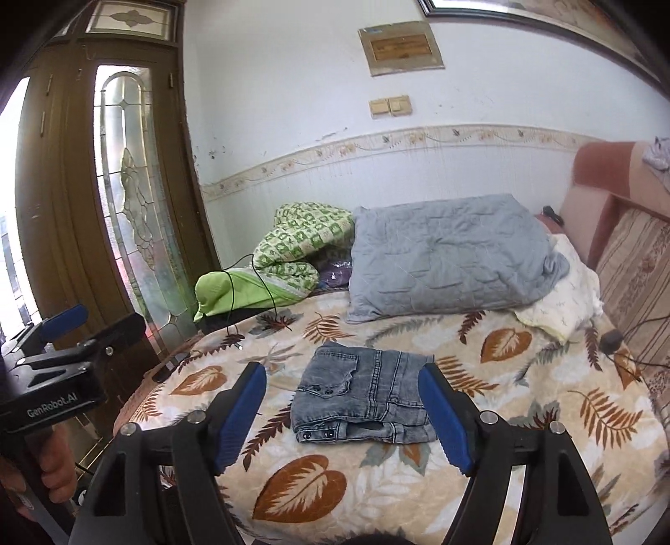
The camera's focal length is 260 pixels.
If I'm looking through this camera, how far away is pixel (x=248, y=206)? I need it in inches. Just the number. 48.8
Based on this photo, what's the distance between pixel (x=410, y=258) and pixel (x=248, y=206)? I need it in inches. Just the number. 37.2
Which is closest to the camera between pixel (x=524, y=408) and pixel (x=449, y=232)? pixel (x=524, y=408)
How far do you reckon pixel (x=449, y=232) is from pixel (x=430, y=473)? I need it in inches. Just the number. 24.5
